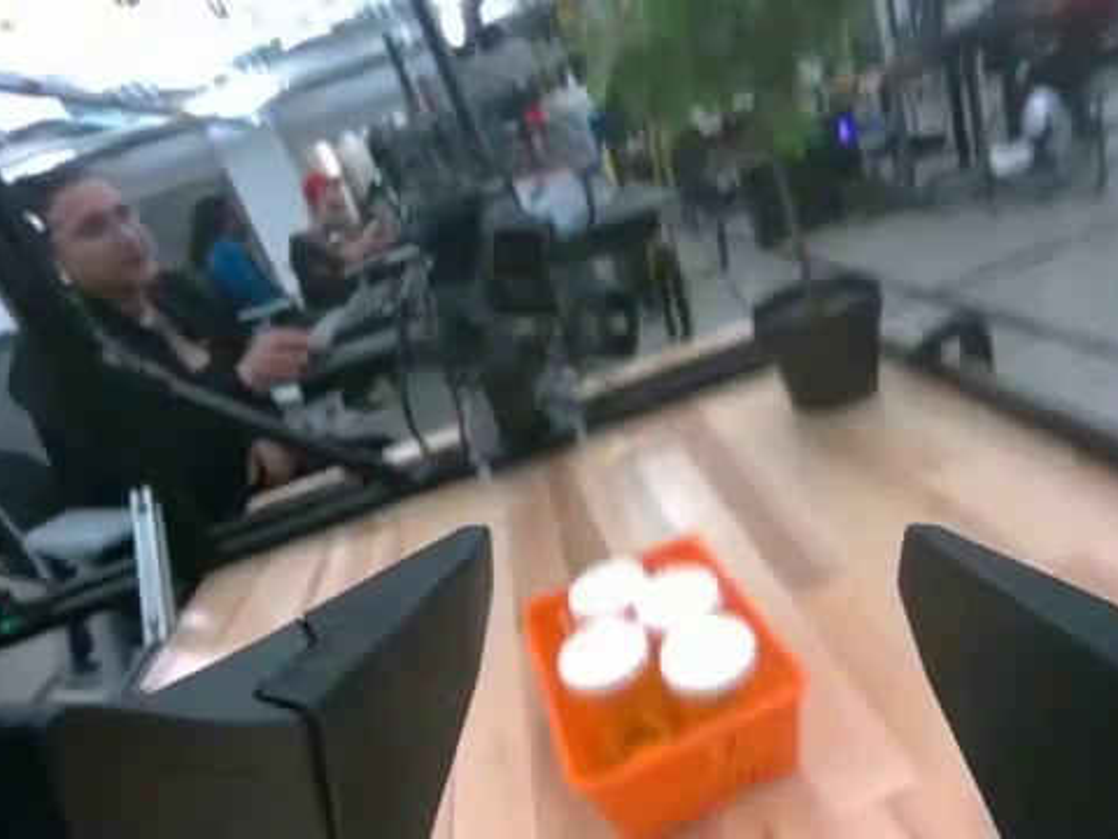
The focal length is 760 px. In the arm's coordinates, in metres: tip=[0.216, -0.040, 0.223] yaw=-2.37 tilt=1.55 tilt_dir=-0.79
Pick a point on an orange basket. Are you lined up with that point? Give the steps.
Orange basket: at (683, 777)
Going straight down, the gripper lands: below the image
Error right in the image ≈ -0.037 m
Error up in the image ≈ 0.153 m
Image right, in the arm's axes = (cos(yaw), sin(yaw)) = (cos(-2.37), sin(-2.37)) = (-0.717, -0.697)
Image up, in the arm's axes = (-sin(yaw), cos(yaw)) = (0.697, -0.717)
Move = error right × image right + error up × image up = -0.037 × (-0.717, -0.697) + 0.153 × (0.697, -0.717) = (0.133, -0.084) m
Target = tip + move = (0.216, -0.040) + (0.133, -0.084) = (0.349, -0.124) m
Distance to move = √(0.133² + (-0.084)²) = 0.157 m
Lined up (within 0.02 m)? 0.157 ≥ 0.02, so no
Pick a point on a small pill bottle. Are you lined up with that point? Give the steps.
Small pill bottle: at (606, 667)
Going straight down, the gripper lands: below the image
Error right in the image ≈ -0.065 m
Error up in the image ≈ 0.197 m
Image right, in the arm's axes = (cos(yaw), sin(yaw)) = (cos(-2.37), sin(-2.37)) = (-0.717, -0.697)
Image up, in the arm's axes = (-sin(yaw), cos(yaw)) = (0.697, -0.717)
Move = error right × image right + error up × image up = -0.065 × (-0.717, -0.697) + 0.197 × (0.697, -0.717) = (0.184, -0.096) m
Target = tip + move = (0.216, -0.040) + (0.184, -0.096) = (0.400, -0.136) m
Distance to move = √(0.184² + (-0.096)²) = 0.208 m
Lined up (within 0.02 m)? 0.208 ≥ 0.02, so no
